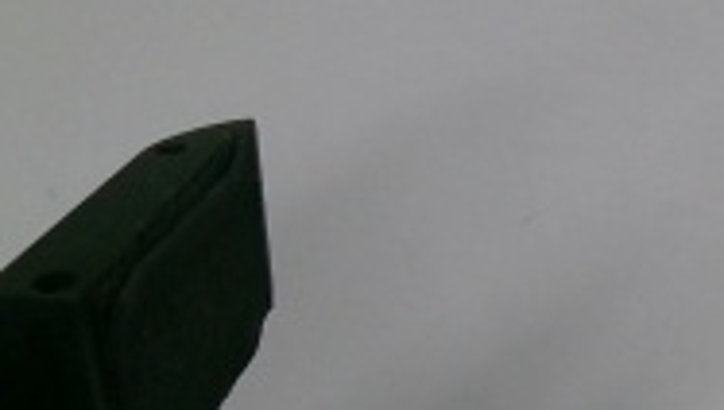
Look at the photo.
Input: What's the distance to the spot at pixel (416,148) from the camera position? Give it in inches. Reply in plain English.
Output: Somewhere near 8.6in.
Input: the spot at pixel (129,396) vs the spot at pixel (245,79), which is further away
Reply in plain English.
Output: The spot at pixel (245,79) sits farther back.
Input: Camera distance of the spot at pixel (691,52)? Give it in inches. Reply in plain English.
Output: The spot at pixel (691,52) sits about 9.4in away.
Input: Quick sanity check: the spot at pixel (234,79) more than 14in out from the camera? True or false?
Output: False.
Input: please estimate depth for the spot at pixel (532,87)
Give it in inches. Reply in plain English.
Output: 9.0in from the camera.
Input: What is the depth value of the spot at pixel (652,110)? Give it in inches. Reply in plain English.
Output: The spot at pixel (652,110) sits about 9.0in away.
Input: What is the Euclidean distance between the spot at pixel (129,396) and the spot at pixel (532,87)? Give it in inches. Reply in plain English.
Output: ~6.9in
